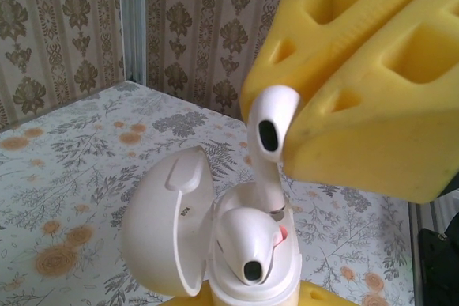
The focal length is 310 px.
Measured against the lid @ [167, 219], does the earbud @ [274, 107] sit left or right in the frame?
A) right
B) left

A

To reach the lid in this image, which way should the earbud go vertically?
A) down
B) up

A

